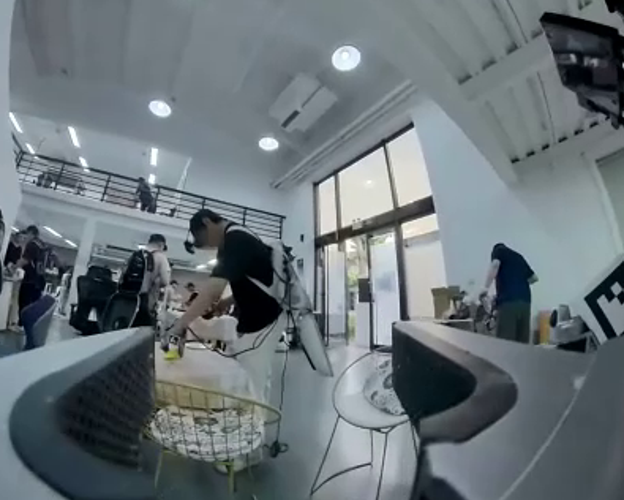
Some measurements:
Given pixel [319, 421] and pixel [79, 208], the farther one from the lens is pixel [79, 208].
Pixel [471, 250] lies at a distance from pixel [79, 208] of about 758 centimetres.
The Euclidean distance from pixel [443, 250] to pixel [378, 90] measures 361 centimetres.
Of pixel [378, 90] and pixel [443, 250], the one nearer the lens is pixel [443, 250].
The range from the camera to pixel [323, 244] is 618 centimetres.
